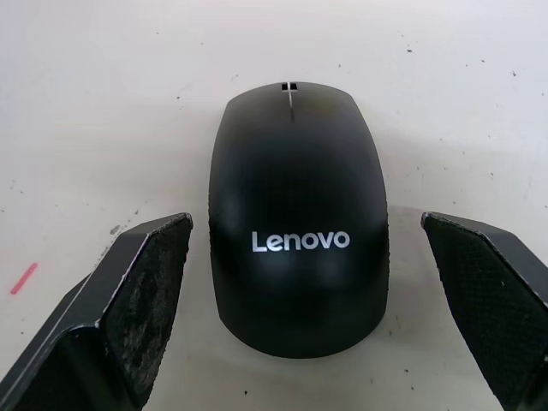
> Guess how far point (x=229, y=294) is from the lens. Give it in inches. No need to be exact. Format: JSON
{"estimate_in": 4}
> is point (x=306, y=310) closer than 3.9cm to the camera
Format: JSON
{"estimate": false}
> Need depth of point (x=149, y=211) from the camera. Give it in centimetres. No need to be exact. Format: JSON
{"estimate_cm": 12}
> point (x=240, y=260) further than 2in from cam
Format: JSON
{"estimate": true}
